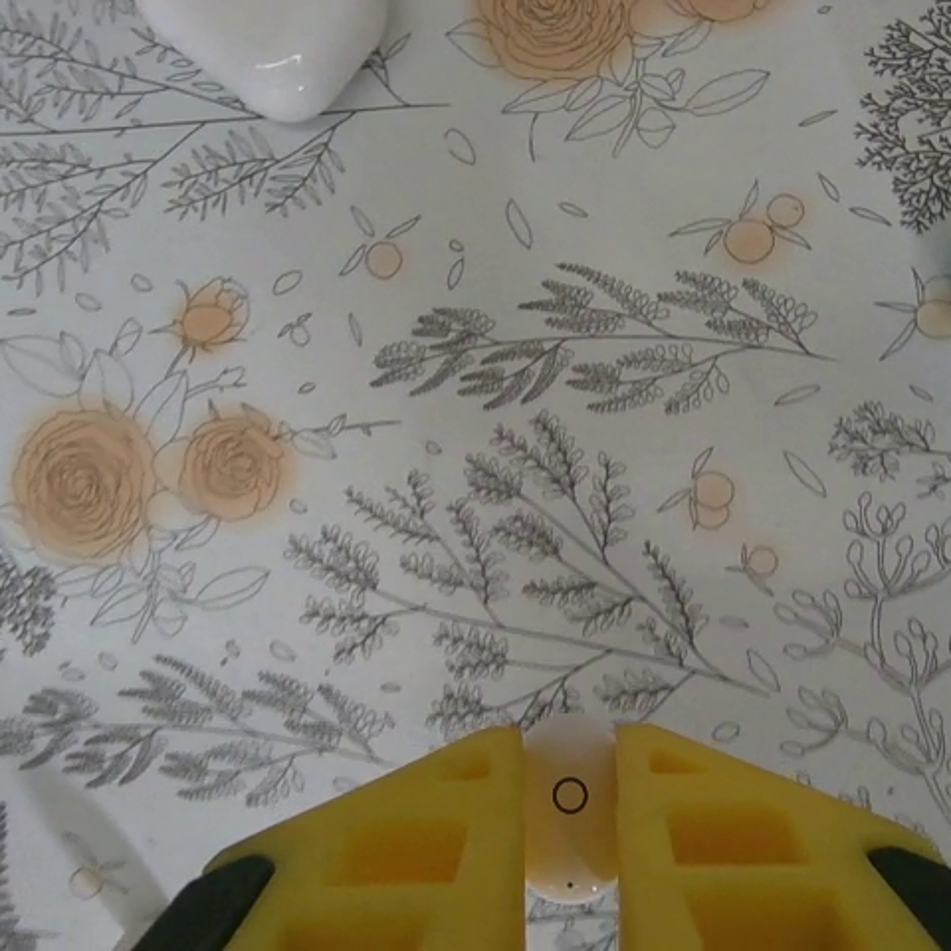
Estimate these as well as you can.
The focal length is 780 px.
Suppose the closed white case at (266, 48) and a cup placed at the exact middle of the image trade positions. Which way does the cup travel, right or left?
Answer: Left
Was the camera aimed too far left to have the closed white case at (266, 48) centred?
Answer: No
